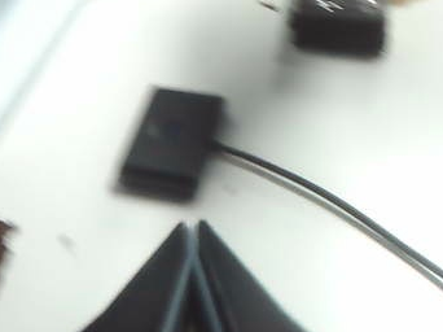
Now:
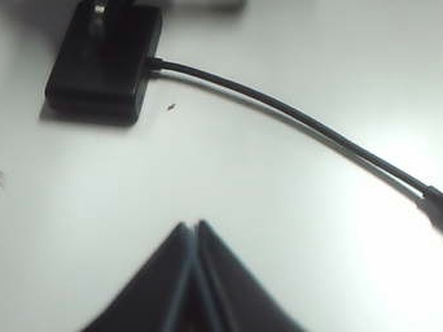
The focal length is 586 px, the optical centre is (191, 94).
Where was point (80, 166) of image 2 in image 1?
[141, 240]
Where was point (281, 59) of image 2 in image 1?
[335, 152]
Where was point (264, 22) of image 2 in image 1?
[320, 116]
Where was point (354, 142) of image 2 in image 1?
[402, 239]
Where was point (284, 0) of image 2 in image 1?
[340, 96]
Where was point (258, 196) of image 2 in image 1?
[307, 285]
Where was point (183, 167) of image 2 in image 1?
[236, 250]
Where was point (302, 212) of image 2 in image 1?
[349, 304]
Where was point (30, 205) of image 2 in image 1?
[92, 273]
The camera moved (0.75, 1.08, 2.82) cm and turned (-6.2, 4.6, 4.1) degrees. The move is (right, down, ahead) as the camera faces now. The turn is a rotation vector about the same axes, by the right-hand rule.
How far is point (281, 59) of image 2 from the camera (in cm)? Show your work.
Same point in image 1: (335, 152)
Lens distortion: small
With the camera's turn undone = (335, 152) rotated by (6.2, -4.6, -4.1) degrees = (287, 79)
Shift in y = 79 - 59 = 20 px
Pixels from centre = 79 - 94 = -15 px
Depth = (focal length * move down - pixels from centre * move ahead) / shift = (586 * 1.08 - (-15) * 2.82) / 20 = (632.88 - (-42.3)) / 20 = 675.18 / 20 = 33.8 cm
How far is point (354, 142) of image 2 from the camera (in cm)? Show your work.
Same point in image 1: (402, 239)
Lens distortion: small
With the camera's turn undone = (402, 239) rotated by (6.2, -4.6, -4.1) degrees = (354, 157)
Shift in y = 157 - 142 = 15 px
Pixels from centre = 157 - 94 = 63 px
Depth = (focal length * move down - pixels from centre * move ahead) / shift = (586 * 1.08 - 63 * 2.82) / 15 = (632.88 - 177.66) / 15 = 455.22 / 15 = 30.3 cm
